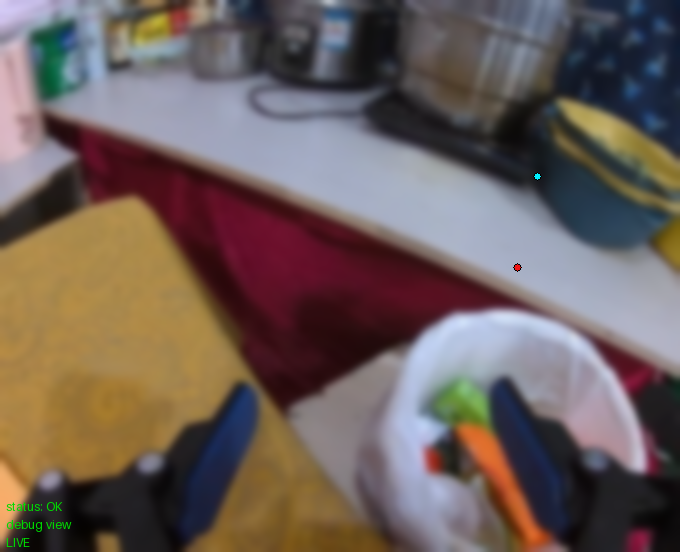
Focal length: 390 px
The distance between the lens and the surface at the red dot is 38.4 cm.
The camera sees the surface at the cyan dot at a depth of 51.1 cm.
